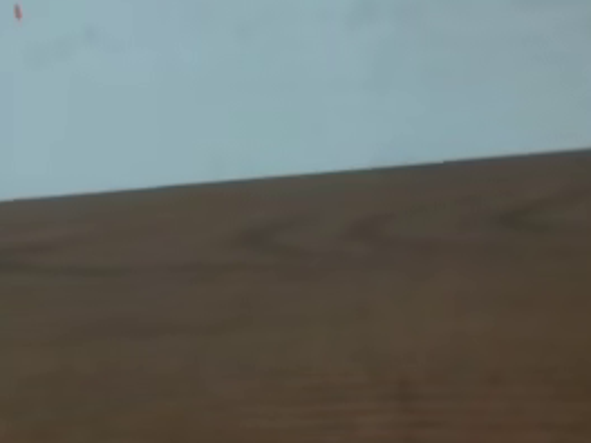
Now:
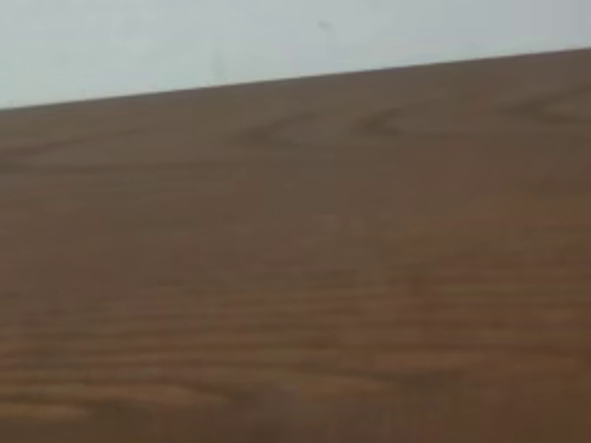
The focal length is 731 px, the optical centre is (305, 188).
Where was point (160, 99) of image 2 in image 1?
[162, 195]
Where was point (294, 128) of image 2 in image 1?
[291, 230]
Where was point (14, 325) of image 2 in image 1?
[20, 435]
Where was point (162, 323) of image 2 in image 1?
[163, 437]
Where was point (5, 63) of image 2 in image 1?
[14, 158]
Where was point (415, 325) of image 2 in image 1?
out of view
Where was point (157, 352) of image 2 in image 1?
out of view
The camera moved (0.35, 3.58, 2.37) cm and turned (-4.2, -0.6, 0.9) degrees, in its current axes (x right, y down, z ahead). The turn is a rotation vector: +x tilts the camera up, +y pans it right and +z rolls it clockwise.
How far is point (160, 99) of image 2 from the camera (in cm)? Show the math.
Match in image 1: (162, 195)
Lens distortion: small
Corrected for the turn = (162, 195) rotated by (4.2, 0.6, -0.9) degrees = (169, 144)
Parallax in y = 144 − 99 = 45 px
Pixels from centre = 144 − 188 = -44 px
Depth = (focal length × move down − pixels from centre × move ahead) ÷ parallax = (731 × 3.58 − (-44) × 2.37) ÷ 45 = (2616.98 − (-104.28)) ÷ 45 = 2721.26 ÷ 45 = 60.5 cm
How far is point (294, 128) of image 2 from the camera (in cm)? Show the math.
Match in image 1: (291, 230)
Lens distortion: small
Corrected for the turn = (291, 230) rotated by (4.2, 0.6, -0.9) degrees = (299, 177)
Parallax in y = 177 − 128 = 49 px
Pixels from centre = 177 − 188 = -11 px
Depth = (focal length × move down − pixels from centre × move ahead) ÷ parallax = (731 × 3.58 − (-11) × 2.37) ÷ 49 = (2616.98 − (-26.07)) ÷ 49 = 2643.05 ÷ 49 = 53.9 cm
